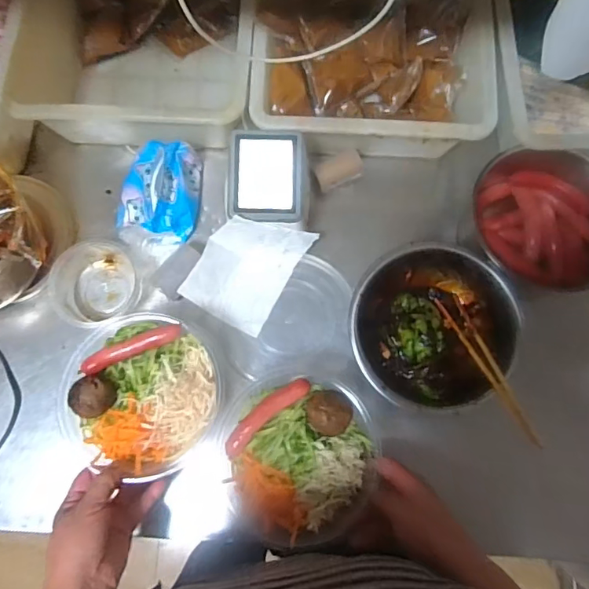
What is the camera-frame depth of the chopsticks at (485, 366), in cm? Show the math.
Opposite edges: (443, 303), (531, 442)
Physical size across the view: about 17.7 cm
Apparent size = sqrt((531 - 443)^2 + (442 - 303)^2) = 165 px
Focal length: about 500 px
Distance from the camera = focal length * physical size / apparent size = 500 * 17.7 / 165 = 53.6 cm
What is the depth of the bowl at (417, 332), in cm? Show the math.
Opposite edges: (349, 326), (521, 326)
Physical size across the view: about 19.4 cm
Apparent size = 521 - 349 = 172 px
Distance from the camera = focal length * physical size / apparent size = 500 * 19.4 / 172 = 56.4 cm
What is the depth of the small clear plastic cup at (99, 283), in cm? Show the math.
Opposite edges: (47, 287), (140, 287)
Physical size across the view: about 11.4 cm
Apparent size = 140 - 47 = 93 px
Distance from the camera = focal length * physical size / apparent size = 500 * 11.4 / 93 = 61.3 cm
